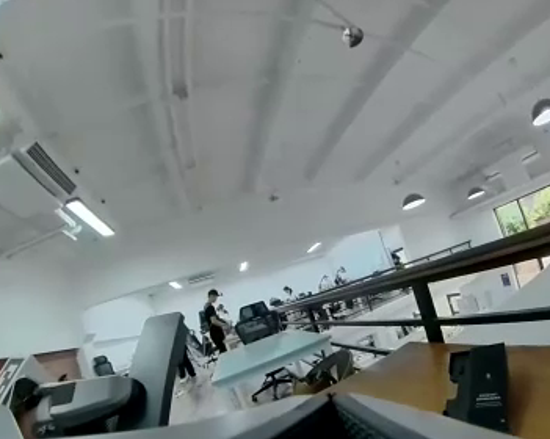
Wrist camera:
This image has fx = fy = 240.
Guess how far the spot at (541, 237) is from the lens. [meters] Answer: I'd estimate 0.373 m.
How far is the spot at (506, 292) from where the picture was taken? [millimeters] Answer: 4848 mm, roughly.
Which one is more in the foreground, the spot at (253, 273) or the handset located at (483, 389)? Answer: The handset located at (483, 389) is nearer the lens.
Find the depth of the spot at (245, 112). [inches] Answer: It's roughly 144.5 in from the lens.
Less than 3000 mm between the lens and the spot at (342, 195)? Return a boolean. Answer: False
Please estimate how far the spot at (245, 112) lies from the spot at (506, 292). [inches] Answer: Approximately 328.9 in.
